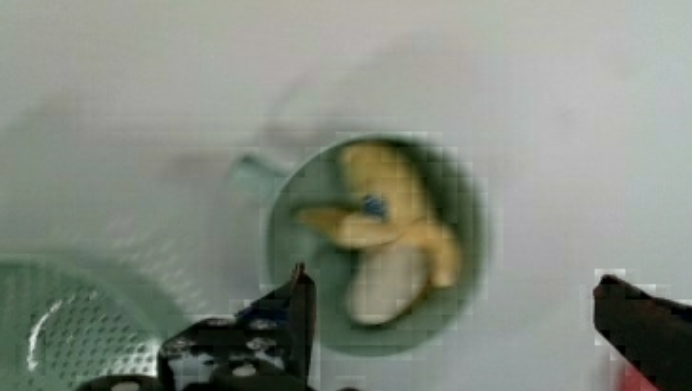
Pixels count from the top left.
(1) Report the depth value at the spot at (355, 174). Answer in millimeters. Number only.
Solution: 366
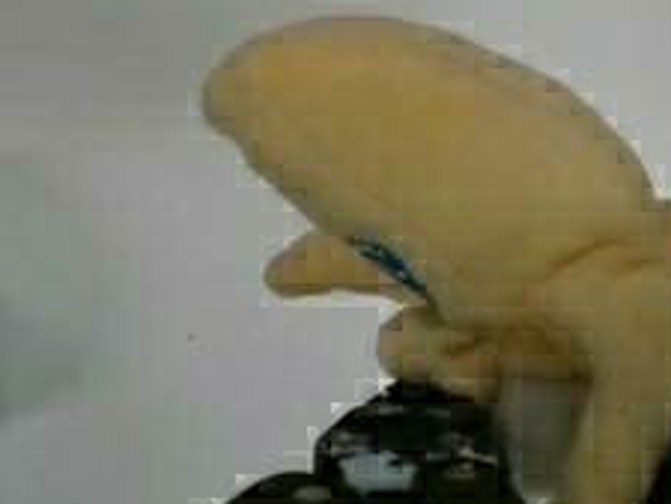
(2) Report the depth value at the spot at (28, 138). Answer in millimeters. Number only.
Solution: 416
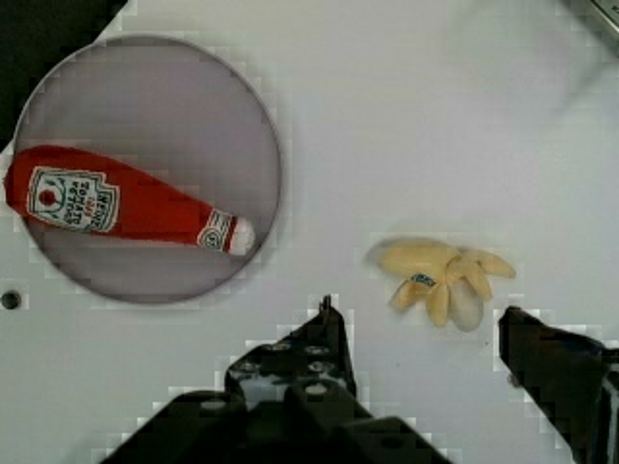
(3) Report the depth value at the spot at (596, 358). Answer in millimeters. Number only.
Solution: 130
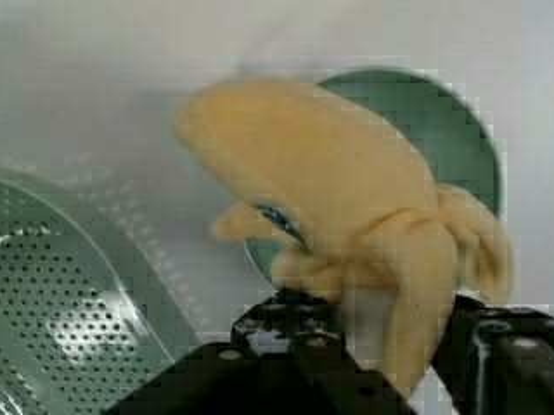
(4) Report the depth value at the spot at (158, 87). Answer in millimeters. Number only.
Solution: 323
